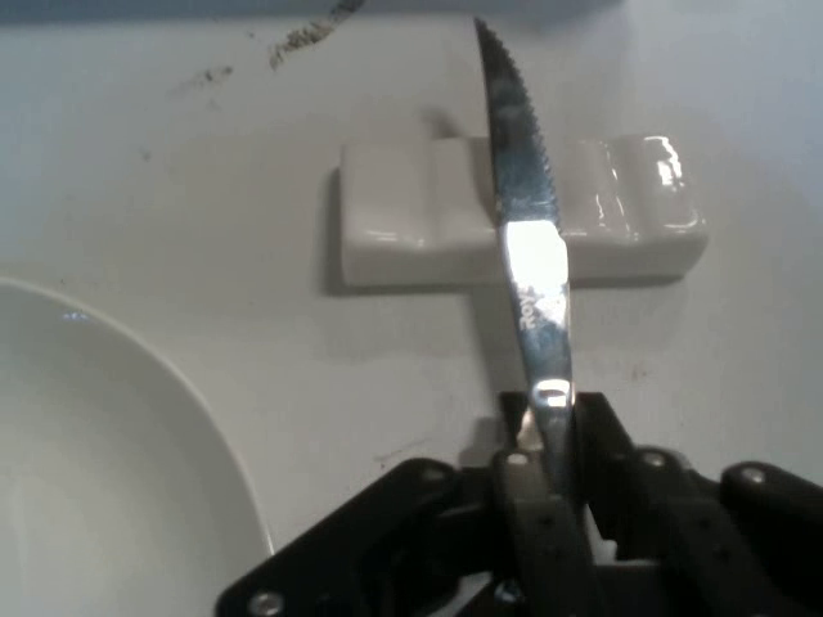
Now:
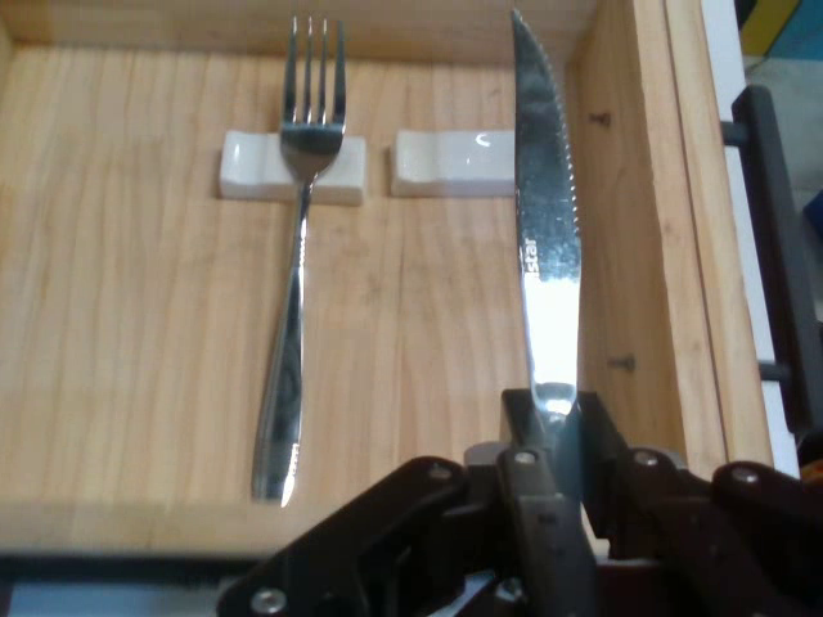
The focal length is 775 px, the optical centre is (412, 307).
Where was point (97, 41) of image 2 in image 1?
out of view
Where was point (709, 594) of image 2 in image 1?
on the gripper
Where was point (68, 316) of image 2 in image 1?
out of view
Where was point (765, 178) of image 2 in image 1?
out of view
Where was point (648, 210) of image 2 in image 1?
out of view
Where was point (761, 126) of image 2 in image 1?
out of view
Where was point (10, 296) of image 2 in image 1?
out of view
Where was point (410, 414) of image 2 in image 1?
out of view
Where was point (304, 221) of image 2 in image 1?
out of view
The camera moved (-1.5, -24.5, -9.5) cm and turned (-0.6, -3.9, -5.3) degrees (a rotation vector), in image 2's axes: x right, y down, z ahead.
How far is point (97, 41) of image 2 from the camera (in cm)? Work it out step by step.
In image 1: out of view, so can't triangulate
Depth ≈ 43.7 cm
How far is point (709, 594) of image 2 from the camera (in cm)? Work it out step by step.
In image 1: it moves with the camera, so can't triangulate
Depth ≈ 9.5 cm
